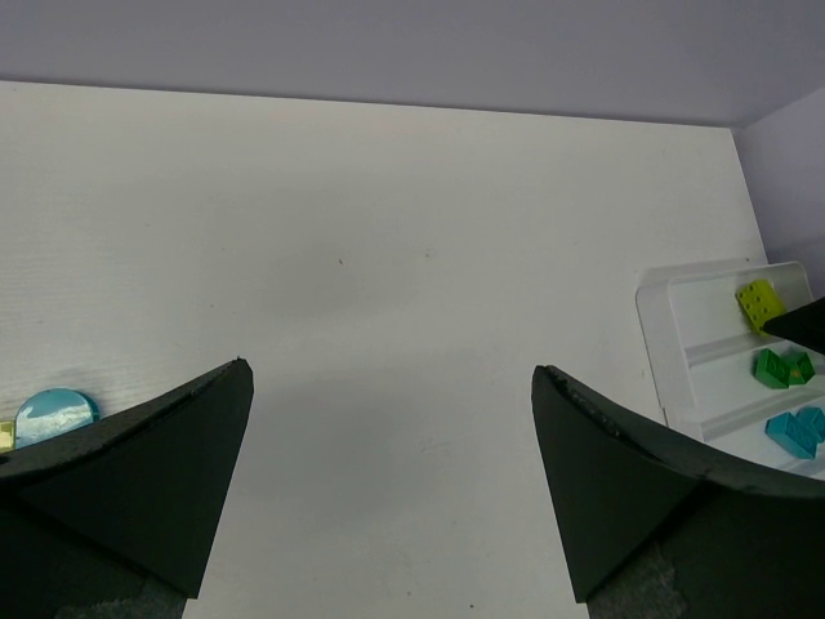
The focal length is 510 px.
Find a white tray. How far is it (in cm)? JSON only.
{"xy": [703, 347], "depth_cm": 58.6}
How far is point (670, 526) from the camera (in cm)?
7.3
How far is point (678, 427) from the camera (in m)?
0.530
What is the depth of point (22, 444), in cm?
28.4
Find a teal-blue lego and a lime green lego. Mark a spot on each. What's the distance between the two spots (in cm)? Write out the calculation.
Teal-blue lego: pixel (794, 435), depth ≈ 59.6 cm
Lime green lego: pixel (757, 297), depth ≈ 62.1 cm
Offset across the image ≈ 16.8 cm
Depth offset = 62.1 − 59.6 = 2.5 cm
Straight-line distance = √(offset across the image² + depth offset²) = √(16.8² + 2.5²) = 17.0 cm
